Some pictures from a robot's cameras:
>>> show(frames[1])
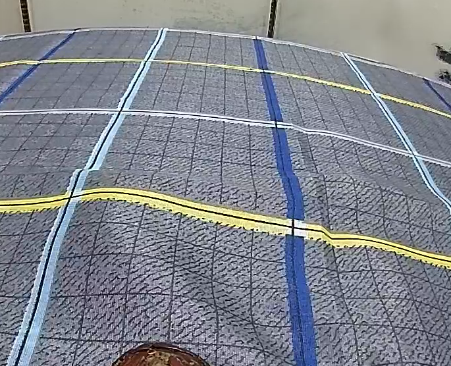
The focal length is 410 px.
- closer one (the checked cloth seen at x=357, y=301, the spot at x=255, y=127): The checked cloth seen at x=357, y=301.
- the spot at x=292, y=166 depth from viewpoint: 230 mm.
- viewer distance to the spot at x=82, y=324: 131 mm.
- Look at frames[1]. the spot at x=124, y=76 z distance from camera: 321 mm.
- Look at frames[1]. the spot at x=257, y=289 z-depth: 154 mm.
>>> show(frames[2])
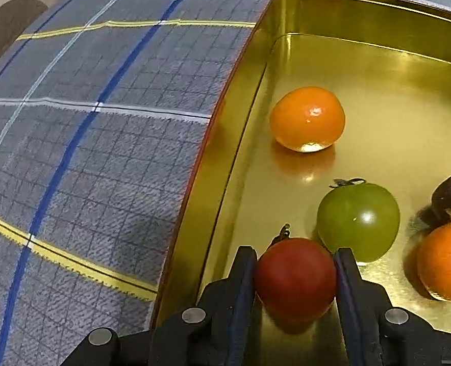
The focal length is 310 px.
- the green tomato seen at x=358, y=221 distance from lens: 117 mm.
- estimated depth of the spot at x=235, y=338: 73 mm.
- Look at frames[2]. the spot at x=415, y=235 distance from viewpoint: 137 mm.
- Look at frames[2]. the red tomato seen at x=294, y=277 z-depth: 100 mm.
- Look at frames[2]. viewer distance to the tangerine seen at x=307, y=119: 148 mm.
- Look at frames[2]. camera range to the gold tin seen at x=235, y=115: 157 mm.
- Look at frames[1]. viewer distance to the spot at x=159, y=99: 286 mm.
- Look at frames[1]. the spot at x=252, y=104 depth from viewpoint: 294 mm.
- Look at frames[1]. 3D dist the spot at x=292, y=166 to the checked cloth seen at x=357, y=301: 94 mm.
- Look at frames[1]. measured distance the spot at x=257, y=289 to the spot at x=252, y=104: 172 mm.
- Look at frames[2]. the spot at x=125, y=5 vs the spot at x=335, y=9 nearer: The spot at x=335, y=9.
